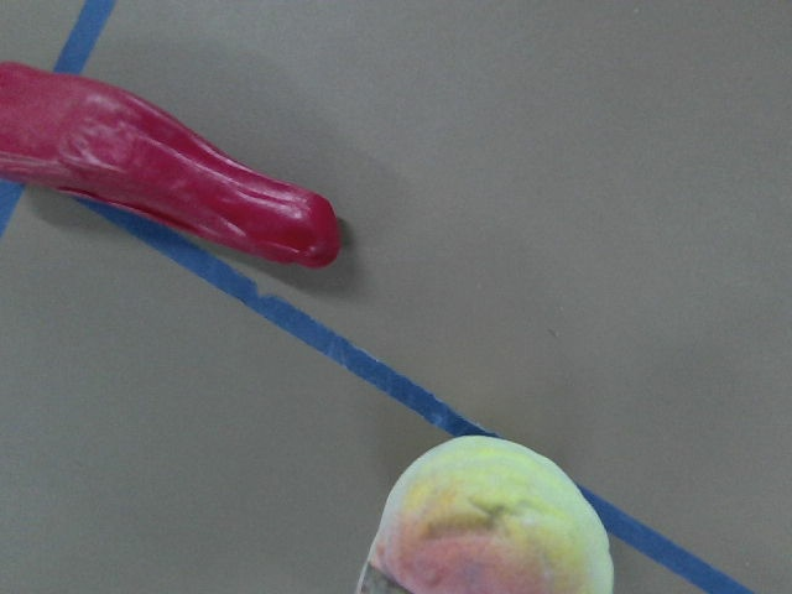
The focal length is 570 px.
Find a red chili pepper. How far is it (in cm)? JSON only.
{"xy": [78, 135], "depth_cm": 18.0}
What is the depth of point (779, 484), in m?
0.212
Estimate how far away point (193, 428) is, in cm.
22.6
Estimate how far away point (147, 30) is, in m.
0.207
